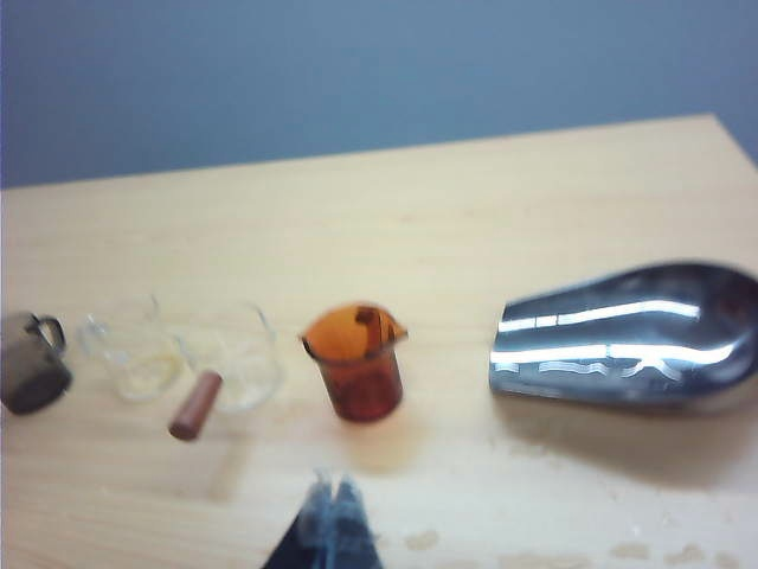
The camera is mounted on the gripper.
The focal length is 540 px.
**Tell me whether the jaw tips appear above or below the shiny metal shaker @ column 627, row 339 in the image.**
The jaw tips appear below the shiny metal shaker @ column 627, row 339 in the image.

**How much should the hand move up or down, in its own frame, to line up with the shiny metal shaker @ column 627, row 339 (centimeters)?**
The gripper's vertical error to the shiny metal shaker @ column 627, row 339, expressed in its own frame, is 13.4 cm down.

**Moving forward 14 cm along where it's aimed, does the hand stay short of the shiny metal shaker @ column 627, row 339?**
Yes

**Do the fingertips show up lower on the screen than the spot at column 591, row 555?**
No.

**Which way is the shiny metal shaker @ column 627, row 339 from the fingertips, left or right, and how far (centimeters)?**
For the shiny metal shaker @ column 627, row 339: 16.1 cm to the right.

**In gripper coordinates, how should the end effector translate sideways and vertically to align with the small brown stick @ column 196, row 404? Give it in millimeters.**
The alignment correction needed for the small brown stick @ column 196, row 404 in the end effector's frame is 113 mm to the left and 158 mm down.

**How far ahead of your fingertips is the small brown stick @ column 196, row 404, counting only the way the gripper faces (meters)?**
It's 0.182 m.

